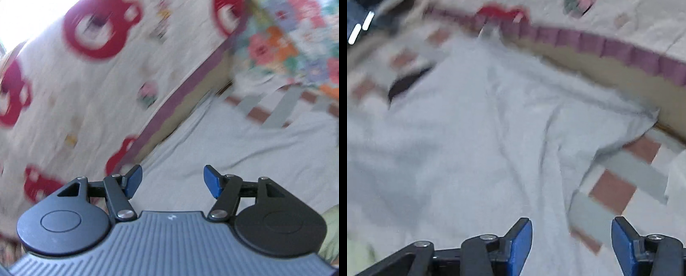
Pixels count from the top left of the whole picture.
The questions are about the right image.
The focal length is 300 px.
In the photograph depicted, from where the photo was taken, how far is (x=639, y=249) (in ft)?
0.278

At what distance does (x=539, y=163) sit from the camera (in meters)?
0.554

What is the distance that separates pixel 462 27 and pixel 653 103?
583 millimetres

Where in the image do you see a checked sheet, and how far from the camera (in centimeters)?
(615,184), 52.5 centimeters

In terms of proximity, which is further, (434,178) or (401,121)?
(401,121)

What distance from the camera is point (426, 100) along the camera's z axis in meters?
0.656

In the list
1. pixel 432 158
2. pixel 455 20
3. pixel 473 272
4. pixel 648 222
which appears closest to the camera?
pixel 473 272

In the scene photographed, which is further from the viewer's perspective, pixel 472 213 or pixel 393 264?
pixel 472 213

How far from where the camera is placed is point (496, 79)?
70.3 cm

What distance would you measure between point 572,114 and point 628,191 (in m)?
0.207

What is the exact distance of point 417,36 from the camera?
0.830 meters

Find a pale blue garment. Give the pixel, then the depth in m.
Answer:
(462, 159), 0.559 m

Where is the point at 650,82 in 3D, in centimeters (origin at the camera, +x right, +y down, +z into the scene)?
(26.5, -11.5, 55.5)

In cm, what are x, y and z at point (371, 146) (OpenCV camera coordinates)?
(-30.8, 1.3, 58.2)

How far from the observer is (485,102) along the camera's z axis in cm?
65.2

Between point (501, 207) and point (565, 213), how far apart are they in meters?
0.109

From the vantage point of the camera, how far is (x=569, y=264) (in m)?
0.435

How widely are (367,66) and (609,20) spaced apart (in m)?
0.636

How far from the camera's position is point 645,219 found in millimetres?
477
